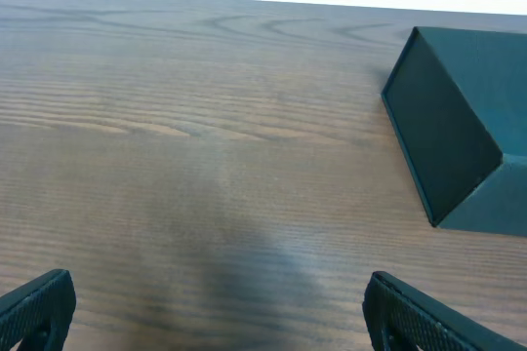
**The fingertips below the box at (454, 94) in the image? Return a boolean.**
true

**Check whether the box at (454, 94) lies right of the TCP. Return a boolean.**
true

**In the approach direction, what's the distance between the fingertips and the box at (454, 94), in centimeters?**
17.6

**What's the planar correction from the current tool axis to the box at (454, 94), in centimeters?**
18.4 right, then 2.2 up

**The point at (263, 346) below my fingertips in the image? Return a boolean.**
true

